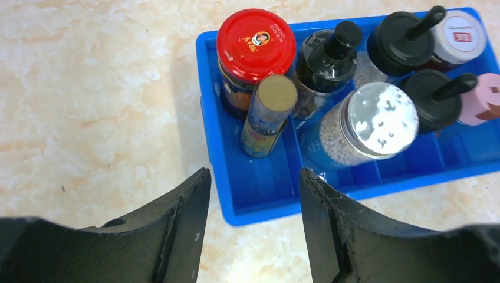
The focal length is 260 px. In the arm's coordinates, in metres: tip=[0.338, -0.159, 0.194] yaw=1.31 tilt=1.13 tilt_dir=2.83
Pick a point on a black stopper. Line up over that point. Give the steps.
Black stopper: at (332, 53)
Going straight down, the gripper lands at: (238, 192)
Error right in the image: about 0.074 m
Error up in the image: about 0.114 m
Image right, in the arm's axes = (cos(yaw), sin(yaw)) = (cos(1.31), sin(1.31)) = (0.258, 0.966)
Image up, in the arm's axes = (-sin(yaw), cos(yaw)) = (-0.966, 0.258)
Move = error right * image right + error up * image up = 0.074 * (0.258, 0.966) + 0.114 * (-0.966, 0.258) = (-0.091, 0.101) m
Goal = tip + move = (0.338, -0.159) + (-0.091, 0.101) = (0.247, -0.058) m
Length of the move = sqrt((-0.091)^2 + 0.101^2) = 0.136 m
Lined up to begin with (within 0.02 m)? 0.136 >= 0.02, so no
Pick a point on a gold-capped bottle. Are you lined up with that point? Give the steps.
Gold-capped bottle: at (276, 95)
Going straight down, the gripper lands at: (238, 192)
Error right in the image: about 0.018 m
Error up in the image: about 0.058 m
Image right, in the arm's axes = (cos(yaw), sin(yaw)) = (cos(1.31), sin(1.31)) = (0.258, 0.966)
Image up, in the arm's axes = (-sin(yaw), cos(yaw)) = (-0.966, 0.258)
Move = error right * image right + error up * image up = 0.018 * (0.258, 0.966) + 0.058 * (-0.966, 0.258) = (-0.051, 0.032) m
Goal = tip + move = (0.338, -0.159) + (-0.051, 0.032) = (0.287, -0.127) m
Length of the move = sqrt((-0.051)^2 + 0.032^2) = 0.060 m
Lined up (within 0.02 m)? 0.060 >= 0.02, so no
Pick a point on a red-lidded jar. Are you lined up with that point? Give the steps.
Red-lidded jar: at (256, 43)
Going straight down, the gripper lands at: (238, 192)
Error right in the image: about 0.005 m
Error up in the image: about 0.109 m
Image right, in the arm's axes = (cos(yaw), sin(yaw)) = (cos(1.31), sin(1.31)) = (0.258, 0.966)
Image up, in the arm's axes = (-sin(yaw), cos(yaw)) = (-0.966, 0.258)
Move = error right * image right + error up * image up = 0.005 * (0.258, 0.966) + 0.109 * (-0.966, 0.258) = (-0.104, 0.033) m
Goal = tip + move = (0.338, -0.159) + (-0.104, 0.033) = (0.234, -0.126) m
Length of the move = sqrt((-0.104)^2 + 0.033^2) = 0.109 m
Lined up (within 0.02 m)? 0.109 >= 0.02, so no
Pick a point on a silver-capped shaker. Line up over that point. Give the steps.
Silver-capped shaker: at (382, 118)
Going straight down, the gripper lands at: (238, 192)
Error right in the image: about 0.098 m
Error up in the image: about 0.046 m
Image right, in the arm's axes = (cos(yaw), sin(yaw)) = (cos(1.31), sin(1.31)) = (0.258, 0.966)
Image up, in the arm's axes = (-sin(yaw), cos(yaw)) = (-0.966, 0.258)
Move = error right * image right + error up * image up = 0.098 * (0.258, 0.966) + 0.046 * (-0.966, 0.258) = (-0.019, 0.107) m
Goal = tip + move = (0.338, -0.159) + (-0.019, 0.107) = (0.319, -0.052) m
Length of the move = sqrt((-0.019)^2 + 0.107^2) = 0.109 m
Lined up to begin with (within 0.02 m)? 0.109 >= 0.02, so no
